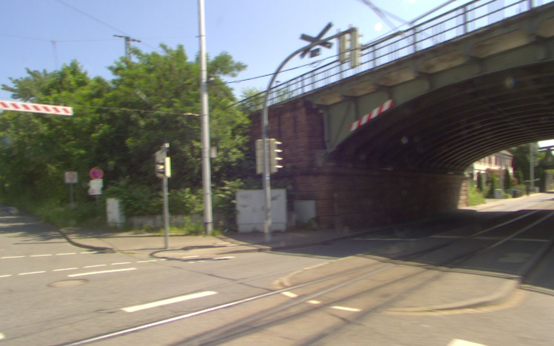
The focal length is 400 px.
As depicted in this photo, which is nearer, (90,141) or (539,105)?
(539,105)

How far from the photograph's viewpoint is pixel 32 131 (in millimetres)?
33996

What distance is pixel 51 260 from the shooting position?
10.7m

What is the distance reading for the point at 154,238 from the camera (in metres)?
14.9

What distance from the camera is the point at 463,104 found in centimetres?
1641

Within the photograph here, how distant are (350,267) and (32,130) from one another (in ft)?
115

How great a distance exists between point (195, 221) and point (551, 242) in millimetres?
12619

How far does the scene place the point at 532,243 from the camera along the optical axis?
11.3m

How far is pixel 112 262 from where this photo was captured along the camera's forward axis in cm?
1048

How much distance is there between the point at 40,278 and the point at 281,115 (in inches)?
550

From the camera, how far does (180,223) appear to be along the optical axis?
17100 millimetres

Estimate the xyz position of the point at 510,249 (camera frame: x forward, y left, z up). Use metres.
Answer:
(10.27, -5.85, -1.85)

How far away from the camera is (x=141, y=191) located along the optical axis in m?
17.2

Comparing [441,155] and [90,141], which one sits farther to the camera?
[441,155]

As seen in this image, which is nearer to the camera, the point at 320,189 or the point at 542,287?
the point at 542,287

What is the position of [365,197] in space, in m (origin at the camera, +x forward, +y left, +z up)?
(20.72, -4.49, -1.21)

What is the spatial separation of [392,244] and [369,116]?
17.9 feet

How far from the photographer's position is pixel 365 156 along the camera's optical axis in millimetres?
20729

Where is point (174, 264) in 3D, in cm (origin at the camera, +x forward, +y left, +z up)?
(1002, 265, -226)

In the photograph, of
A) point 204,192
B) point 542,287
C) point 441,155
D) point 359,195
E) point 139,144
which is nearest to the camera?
point 542,287

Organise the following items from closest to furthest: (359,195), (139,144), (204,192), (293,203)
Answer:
(204,192) → (293,203) → (139,144) → (359,195)

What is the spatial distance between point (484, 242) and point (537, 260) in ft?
10.5

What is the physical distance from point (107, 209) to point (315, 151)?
32.8 feet
